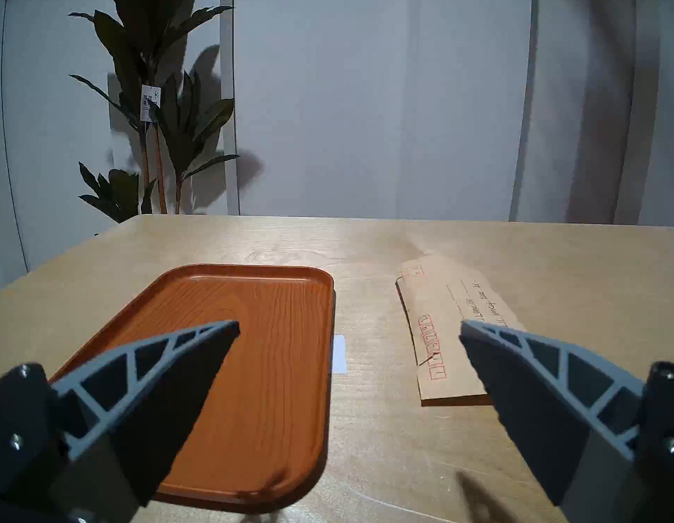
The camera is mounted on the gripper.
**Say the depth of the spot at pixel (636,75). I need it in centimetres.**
140.9

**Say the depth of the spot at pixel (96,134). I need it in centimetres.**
147.5

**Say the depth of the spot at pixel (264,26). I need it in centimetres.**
135.0

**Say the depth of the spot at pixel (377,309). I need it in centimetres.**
30.5

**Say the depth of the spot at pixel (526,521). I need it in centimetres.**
13.2

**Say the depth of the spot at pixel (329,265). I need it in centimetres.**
39.4

